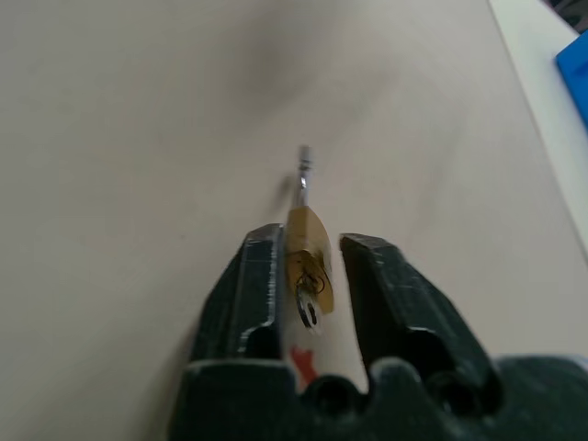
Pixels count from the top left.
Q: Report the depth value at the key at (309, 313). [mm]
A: Roughly 103 millimetres from the viewpoint.
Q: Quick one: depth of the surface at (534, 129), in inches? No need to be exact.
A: The depth is 12 inches.
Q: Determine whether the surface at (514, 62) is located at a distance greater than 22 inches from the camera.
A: No.
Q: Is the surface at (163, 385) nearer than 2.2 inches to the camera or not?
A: No.
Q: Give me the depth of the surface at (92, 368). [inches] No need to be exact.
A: Close to 3 inches.
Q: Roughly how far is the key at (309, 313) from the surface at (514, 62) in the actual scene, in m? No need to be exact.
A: Best guess: 0.38 metres.
